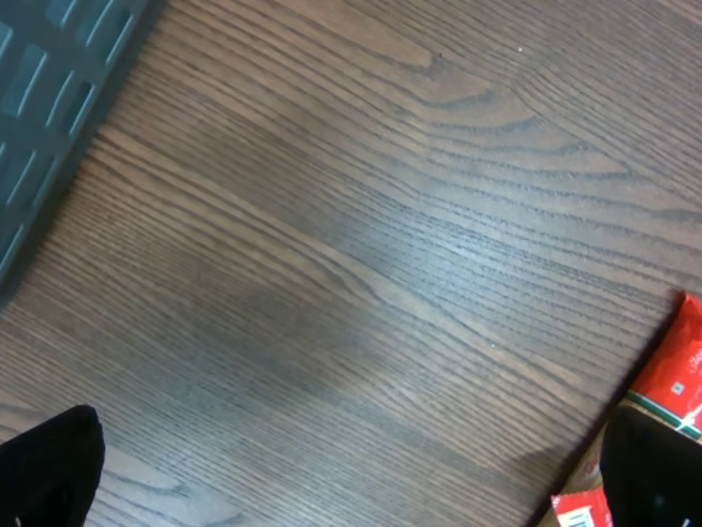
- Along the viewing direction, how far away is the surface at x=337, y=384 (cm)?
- 27.5 cm.
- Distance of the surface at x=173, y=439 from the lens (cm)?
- 27.2 cm.
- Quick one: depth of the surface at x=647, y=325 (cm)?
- 28.2 cm.
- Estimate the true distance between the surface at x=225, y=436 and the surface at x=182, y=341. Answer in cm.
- 6.1 cm.
